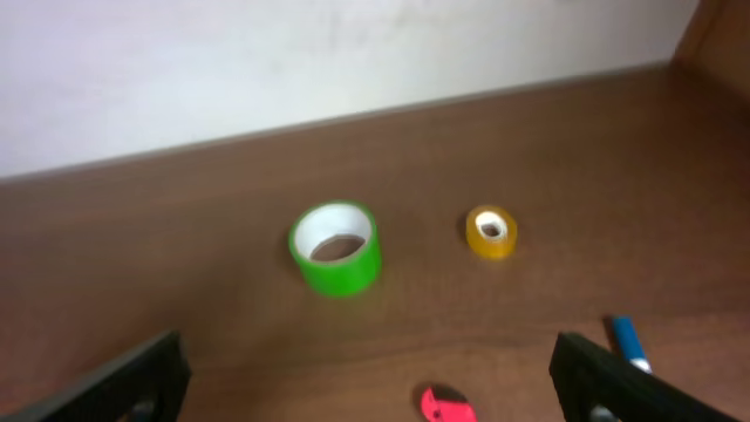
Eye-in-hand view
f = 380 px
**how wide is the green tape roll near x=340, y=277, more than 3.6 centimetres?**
yep

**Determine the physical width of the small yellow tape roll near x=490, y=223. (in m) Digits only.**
0.050

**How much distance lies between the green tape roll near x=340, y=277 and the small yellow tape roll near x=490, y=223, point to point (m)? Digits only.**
0.176

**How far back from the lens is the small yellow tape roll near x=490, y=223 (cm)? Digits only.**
41.8

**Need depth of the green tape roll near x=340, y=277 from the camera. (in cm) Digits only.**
36.9

